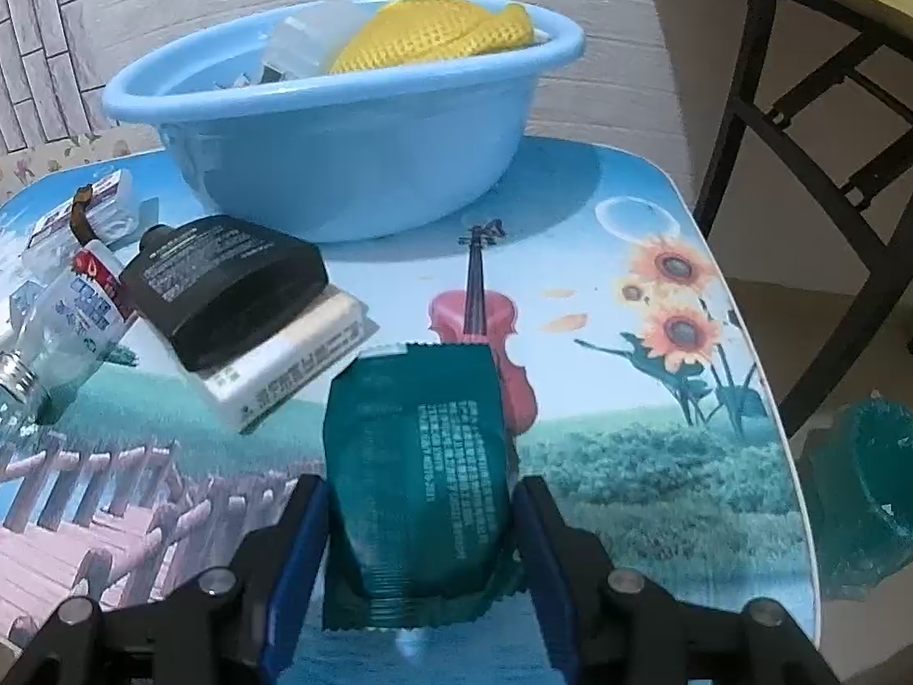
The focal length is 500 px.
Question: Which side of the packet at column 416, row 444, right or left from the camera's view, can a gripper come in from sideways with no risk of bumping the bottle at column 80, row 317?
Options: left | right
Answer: right

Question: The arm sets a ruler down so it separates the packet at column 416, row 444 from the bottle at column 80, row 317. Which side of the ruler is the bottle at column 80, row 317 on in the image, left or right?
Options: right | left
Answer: left

